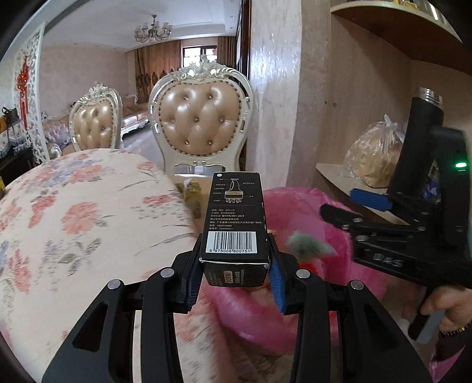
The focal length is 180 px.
Question: which is nearer, the pink plastic bag or the black box
Answer: the black box

Question: Judging by the image, how wide do you think the black box is? Report lengths in cm.
Answer: about 3.7 cm

